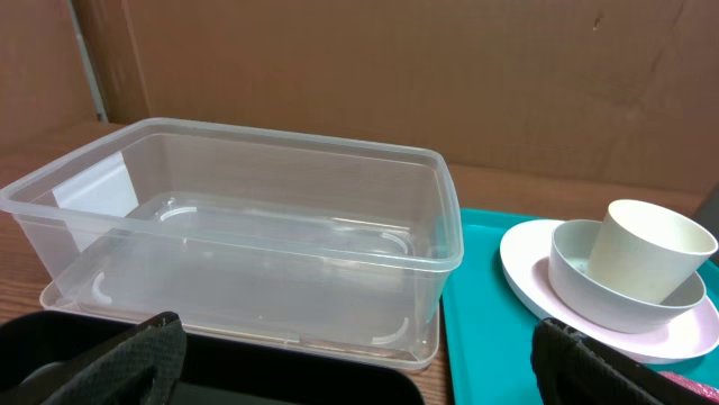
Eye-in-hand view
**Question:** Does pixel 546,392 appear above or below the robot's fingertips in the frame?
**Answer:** below

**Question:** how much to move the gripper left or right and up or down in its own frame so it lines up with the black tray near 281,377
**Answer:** 5.1 cm to the left; 13.2 cm down

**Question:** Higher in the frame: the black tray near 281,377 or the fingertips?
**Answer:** the fingertips

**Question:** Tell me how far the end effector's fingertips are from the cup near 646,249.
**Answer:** about 29.0 cm

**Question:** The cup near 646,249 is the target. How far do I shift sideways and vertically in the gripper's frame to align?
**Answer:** 22.3 cm to the right; 8.3 cm down

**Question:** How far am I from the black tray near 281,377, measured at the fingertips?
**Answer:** about 16.7 cm

